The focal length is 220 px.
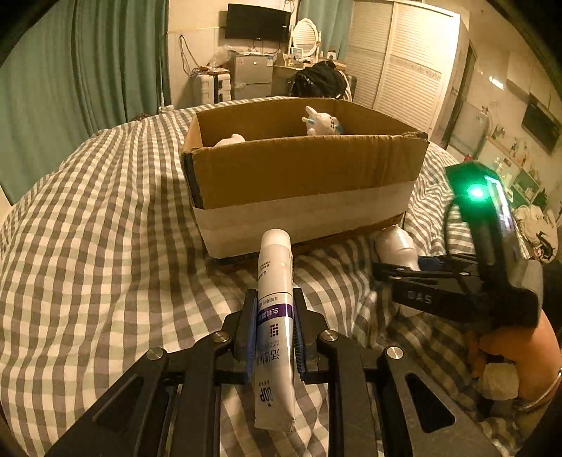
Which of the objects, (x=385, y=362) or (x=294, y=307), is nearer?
(x=385, y=362)

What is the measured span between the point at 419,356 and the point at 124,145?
0.483 meters

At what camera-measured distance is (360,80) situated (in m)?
2.110

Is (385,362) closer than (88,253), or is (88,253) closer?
(385,362)

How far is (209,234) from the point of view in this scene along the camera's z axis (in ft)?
0.497

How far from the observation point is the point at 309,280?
0.170 metres

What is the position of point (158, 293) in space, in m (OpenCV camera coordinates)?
(-0.091, 0.042, 0.152)

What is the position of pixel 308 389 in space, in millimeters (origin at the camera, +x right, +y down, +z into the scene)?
(24, 97, 116)

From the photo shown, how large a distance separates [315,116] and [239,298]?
0.811ft

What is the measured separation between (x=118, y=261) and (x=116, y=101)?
89.53 inches

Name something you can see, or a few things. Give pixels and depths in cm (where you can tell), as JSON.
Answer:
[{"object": "white plush toy", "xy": [321, 121], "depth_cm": 25.1}, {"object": "white toothpaste tube", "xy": [276, 281], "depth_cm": 10.7}, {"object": "small fridge", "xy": [251, 76], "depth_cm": 157.1}, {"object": "black bag", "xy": [318, 79], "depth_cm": 116.7}, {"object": "grey-and-white checked duvet", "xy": [105, 229], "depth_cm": 16.4}, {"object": "louvred wardrobe", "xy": [404, 60]}]

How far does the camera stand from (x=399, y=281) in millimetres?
142

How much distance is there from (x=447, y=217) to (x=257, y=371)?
0.373 metres

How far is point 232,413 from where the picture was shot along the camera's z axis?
8.3 centimetres

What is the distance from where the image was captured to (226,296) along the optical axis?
14.2 centimetres

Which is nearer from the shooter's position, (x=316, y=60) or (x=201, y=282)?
(x=201, y=282)

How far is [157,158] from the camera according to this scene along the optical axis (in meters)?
0.283

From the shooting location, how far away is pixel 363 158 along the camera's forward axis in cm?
13.6
